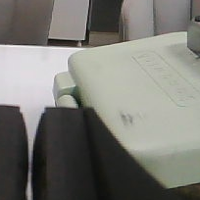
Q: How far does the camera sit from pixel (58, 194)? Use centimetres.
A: 8.7 cm
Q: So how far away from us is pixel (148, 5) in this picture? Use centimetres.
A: 139.9 cm
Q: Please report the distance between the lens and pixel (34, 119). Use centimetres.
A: 63.7 cm
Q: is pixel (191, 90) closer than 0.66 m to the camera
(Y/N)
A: Y
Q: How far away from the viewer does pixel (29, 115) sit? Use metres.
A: 0.646 m
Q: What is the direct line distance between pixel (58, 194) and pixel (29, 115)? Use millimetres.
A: 566 mm
